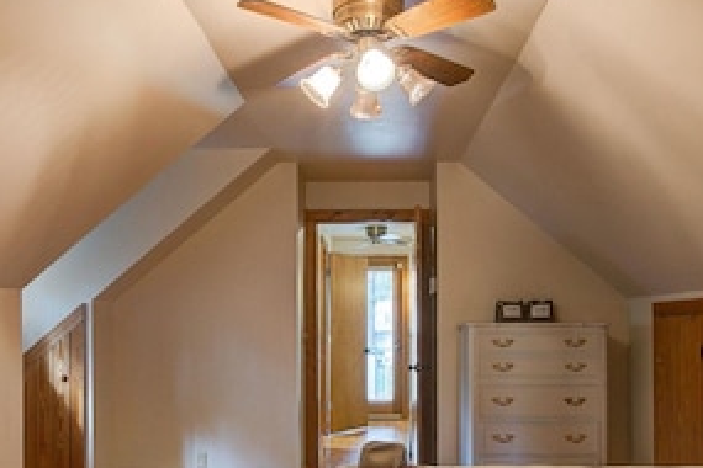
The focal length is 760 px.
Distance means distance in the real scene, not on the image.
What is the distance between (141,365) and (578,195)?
3.15 metres

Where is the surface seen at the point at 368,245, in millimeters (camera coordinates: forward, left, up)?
(9407, -221, -170)

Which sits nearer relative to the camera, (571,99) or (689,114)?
(689,114)

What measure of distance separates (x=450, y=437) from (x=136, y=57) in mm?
3195

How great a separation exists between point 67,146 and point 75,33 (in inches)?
25.7

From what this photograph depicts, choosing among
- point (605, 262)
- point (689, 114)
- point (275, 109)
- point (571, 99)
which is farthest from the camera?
point (605, 262)

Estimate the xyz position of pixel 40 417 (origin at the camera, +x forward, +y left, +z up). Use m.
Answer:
(4.88, 2.01, -1.20)

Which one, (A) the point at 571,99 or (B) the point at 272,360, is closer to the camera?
(A) the point at 571,99

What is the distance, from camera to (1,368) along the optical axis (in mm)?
3792

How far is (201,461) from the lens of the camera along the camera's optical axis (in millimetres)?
5208

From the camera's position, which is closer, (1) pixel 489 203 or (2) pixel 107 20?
(2) pixel 107 20

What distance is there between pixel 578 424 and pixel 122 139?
3104mm

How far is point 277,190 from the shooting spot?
5.42 m

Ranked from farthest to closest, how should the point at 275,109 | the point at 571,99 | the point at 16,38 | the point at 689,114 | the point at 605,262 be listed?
the point at 605,262
the point at 275,109
the point at 571,99
the point at 689,114
the point at 16,38

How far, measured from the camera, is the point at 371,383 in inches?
378

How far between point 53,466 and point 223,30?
10.8 feet

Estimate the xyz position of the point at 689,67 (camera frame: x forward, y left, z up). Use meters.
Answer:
(2.49, -1.08, 0.52)

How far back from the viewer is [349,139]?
466 cm

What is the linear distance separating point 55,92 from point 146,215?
7.86 feet

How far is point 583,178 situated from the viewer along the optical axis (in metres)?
3.92

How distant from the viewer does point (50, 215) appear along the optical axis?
11.2 ft

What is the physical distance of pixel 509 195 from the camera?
5.09m

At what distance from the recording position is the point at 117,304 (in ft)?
17.6
